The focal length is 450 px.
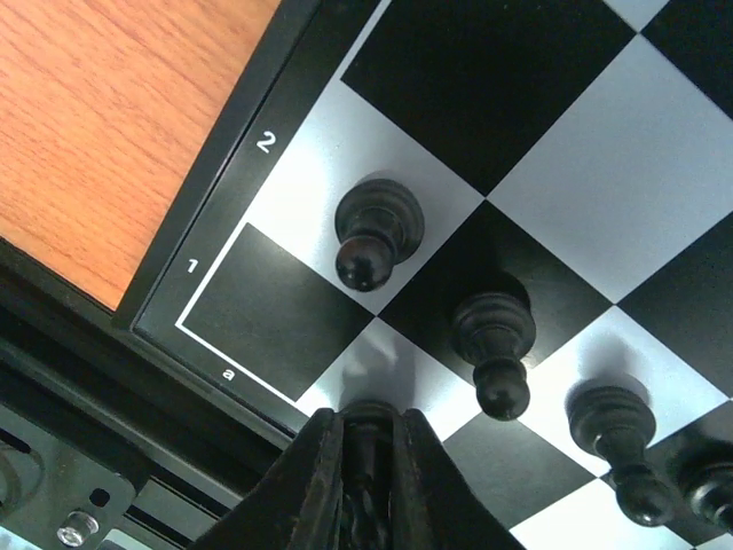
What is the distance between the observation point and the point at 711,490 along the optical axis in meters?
0.089

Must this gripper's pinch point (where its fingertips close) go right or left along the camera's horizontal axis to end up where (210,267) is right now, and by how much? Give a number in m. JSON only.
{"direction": "left", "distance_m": 0.034}

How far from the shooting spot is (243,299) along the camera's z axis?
9.5cm

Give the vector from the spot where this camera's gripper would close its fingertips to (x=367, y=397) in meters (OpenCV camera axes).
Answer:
(-0.001, -0.006, 0.005)

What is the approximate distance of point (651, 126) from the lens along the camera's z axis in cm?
6.9

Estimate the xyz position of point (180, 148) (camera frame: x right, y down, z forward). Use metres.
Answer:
(-0.042, -0.028, 0.099)

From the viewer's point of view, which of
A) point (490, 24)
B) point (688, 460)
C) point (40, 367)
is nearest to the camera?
point (490, 24)

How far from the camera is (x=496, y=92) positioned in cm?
7.0

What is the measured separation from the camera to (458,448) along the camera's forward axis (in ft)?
0.338

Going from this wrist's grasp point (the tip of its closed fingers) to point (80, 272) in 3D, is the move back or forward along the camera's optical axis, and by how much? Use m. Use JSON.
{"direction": "forward", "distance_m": 0.024}

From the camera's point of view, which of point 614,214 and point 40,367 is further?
point 40,367

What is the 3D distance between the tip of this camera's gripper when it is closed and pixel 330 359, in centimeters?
1.8

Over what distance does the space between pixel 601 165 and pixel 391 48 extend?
3.9cm

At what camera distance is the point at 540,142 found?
0.237 ft

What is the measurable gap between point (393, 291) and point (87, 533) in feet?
0.500

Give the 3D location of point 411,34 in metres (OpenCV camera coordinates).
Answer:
(0.007, -0.037, 0.069)

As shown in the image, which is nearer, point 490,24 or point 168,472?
point 490,24

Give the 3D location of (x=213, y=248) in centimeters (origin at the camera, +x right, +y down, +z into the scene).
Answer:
(-3.1, -0.5, 9.1)

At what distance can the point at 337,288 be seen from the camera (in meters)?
0.090

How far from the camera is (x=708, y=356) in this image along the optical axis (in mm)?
83

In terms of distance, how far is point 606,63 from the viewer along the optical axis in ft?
0.216

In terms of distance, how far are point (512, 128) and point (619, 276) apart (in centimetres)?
3.3

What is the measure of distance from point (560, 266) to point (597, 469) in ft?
0.168

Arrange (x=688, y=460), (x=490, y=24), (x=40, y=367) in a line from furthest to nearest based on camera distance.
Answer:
(x=40, y=367), (x=688, y=460), (x=490, y=24)

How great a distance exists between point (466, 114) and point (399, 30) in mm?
17

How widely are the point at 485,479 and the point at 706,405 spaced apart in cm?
4.9
